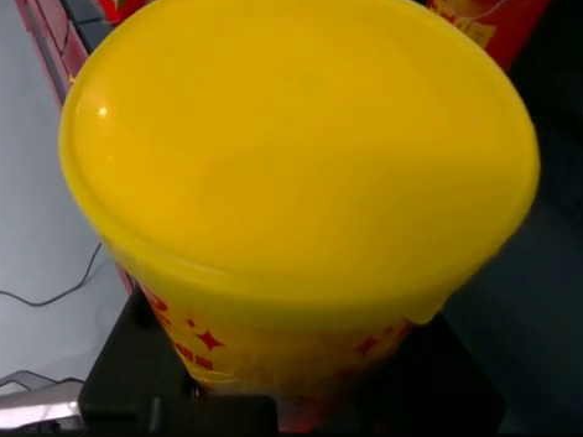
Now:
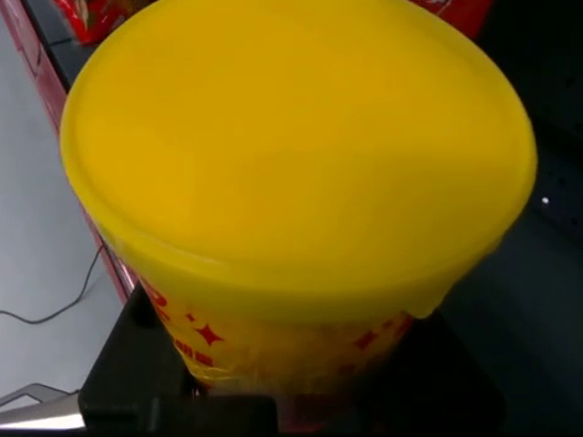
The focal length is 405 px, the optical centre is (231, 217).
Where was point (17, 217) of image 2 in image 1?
[22, 199]
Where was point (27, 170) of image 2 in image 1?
[33, 152]
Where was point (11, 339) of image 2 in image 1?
[12, 320]
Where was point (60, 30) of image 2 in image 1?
[87, 8]
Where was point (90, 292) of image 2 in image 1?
[93, 278]
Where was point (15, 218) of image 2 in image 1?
[19, 200]
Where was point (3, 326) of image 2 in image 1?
[4, 307]
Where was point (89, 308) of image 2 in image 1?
[91, 294]
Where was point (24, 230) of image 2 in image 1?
[28, 213]
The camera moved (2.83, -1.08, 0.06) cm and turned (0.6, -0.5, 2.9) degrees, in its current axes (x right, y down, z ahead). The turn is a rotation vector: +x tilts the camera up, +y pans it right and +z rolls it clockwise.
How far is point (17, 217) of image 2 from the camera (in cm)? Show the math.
In image 1: (22, 199)
Lens distortion: small
Without the rotation = (22, 199) rotated by (-0.6, 0.5, -2.9) degrees = (26, 214)
Shift in x = 26 − 17 = 9 px, too small to triangulate
Estimated depth ≈ 134.1 cm
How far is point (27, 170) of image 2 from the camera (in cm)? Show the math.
In image 1: (33, 152)
Lens distortion: small
Without the rotation = (33, 152) rotated by (-0.6, 0.5, -2.9) degrees = (35, 167)
Shift in x = 35 − 27 = 8 px, too small to triangulate
Estimated depth ≈ 146.1 cm
